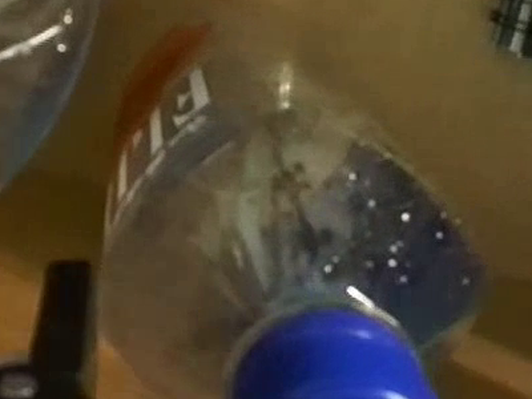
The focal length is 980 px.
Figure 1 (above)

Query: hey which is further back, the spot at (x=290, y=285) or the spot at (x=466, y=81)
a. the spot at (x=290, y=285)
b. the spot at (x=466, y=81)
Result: b
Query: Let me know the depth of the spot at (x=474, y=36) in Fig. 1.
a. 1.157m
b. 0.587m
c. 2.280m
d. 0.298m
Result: d
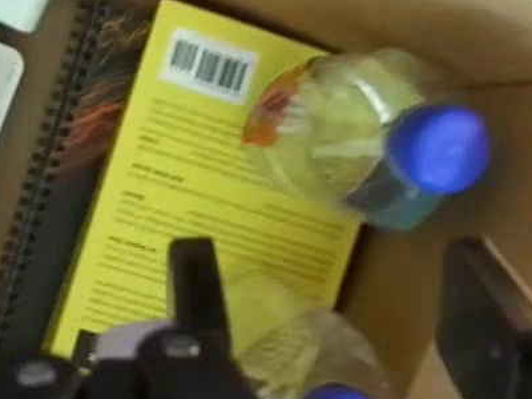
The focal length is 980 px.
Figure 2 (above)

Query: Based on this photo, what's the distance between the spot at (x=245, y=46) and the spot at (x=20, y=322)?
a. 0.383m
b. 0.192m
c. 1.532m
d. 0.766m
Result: b
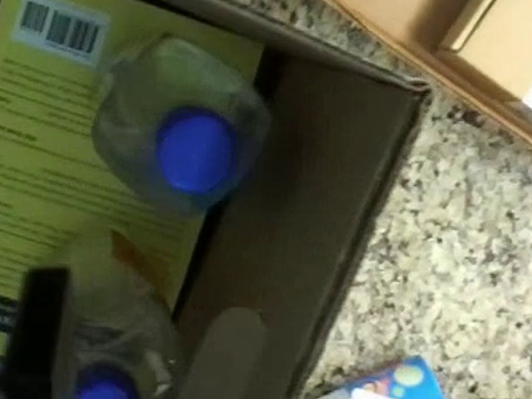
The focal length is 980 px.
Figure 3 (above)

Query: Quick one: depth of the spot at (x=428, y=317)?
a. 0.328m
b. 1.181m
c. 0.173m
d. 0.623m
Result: d
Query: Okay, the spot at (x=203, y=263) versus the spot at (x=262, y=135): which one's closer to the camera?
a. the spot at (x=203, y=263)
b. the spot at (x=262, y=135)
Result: b
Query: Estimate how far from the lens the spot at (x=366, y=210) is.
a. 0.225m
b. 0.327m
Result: b
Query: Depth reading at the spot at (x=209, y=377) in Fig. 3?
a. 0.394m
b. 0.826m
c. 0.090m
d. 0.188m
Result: a
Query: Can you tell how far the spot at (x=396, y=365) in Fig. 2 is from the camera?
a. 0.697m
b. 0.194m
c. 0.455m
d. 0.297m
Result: c
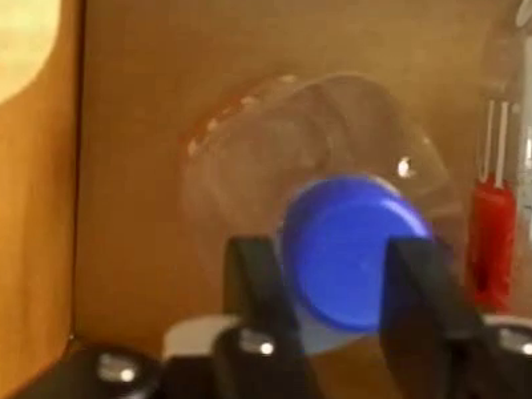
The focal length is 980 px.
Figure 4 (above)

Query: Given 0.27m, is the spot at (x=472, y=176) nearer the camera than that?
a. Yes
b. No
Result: b
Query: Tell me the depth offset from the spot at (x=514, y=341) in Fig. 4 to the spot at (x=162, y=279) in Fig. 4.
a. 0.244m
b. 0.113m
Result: a
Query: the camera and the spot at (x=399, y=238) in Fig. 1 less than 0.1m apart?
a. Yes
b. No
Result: b
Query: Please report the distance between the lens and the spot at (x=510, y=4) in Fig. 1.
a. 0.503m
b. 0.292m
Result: b
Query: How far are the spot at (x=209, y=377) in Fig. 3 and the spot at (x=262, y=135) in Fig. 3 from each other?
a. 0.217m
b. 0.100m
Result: b
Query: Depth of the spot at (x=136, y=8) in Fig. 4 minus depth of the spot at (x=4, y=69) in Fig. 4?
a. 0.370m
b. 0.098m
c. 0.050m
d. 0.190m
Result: d
